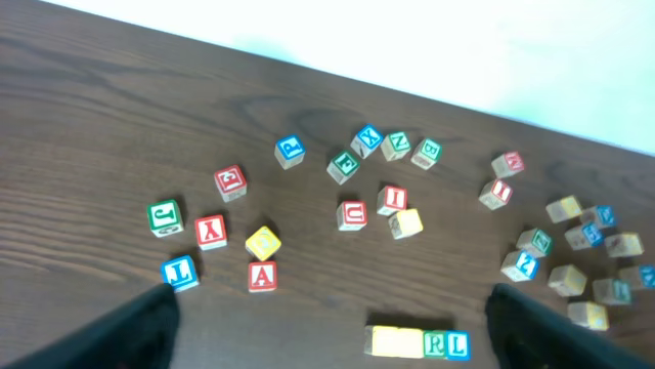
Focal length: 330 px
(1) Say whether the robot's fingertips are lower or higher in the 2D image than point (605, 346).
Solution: Higher.
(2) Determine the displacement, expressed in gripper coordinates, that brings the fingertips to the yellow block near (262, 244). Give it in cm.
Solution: Left by 7.7cm, down by 15.7cm, forward by 24.1cm.
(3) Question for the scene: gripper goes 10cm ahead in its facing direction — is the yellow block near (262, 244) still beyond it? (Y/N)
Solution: Y.
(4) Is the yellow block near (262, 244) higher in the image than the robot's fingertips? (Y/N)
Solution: Y.
